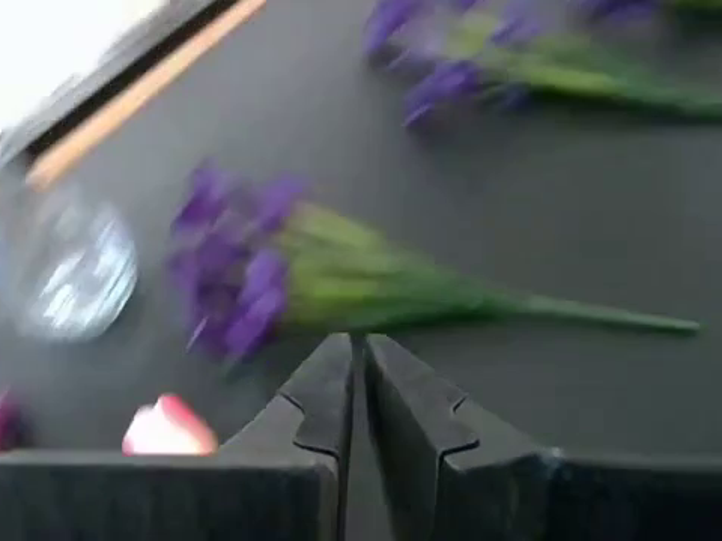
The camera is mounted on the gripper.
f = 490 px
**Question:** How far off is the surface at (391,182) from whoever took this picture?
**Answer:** Around 33.9 centimeters.

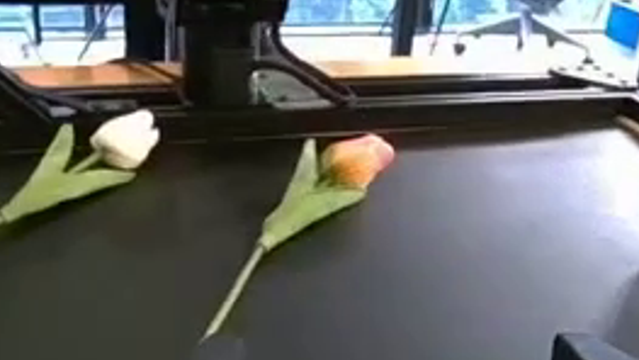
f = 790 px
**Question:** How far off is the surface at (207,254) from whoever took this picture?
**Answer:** Around 44.3 centimeters.

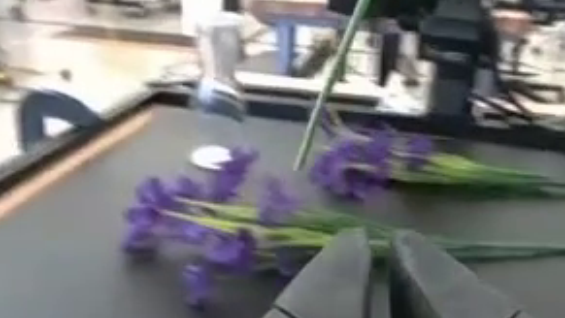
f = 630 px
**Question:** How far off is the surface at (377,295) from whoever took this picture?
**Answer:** Around 42.6 centimeters.

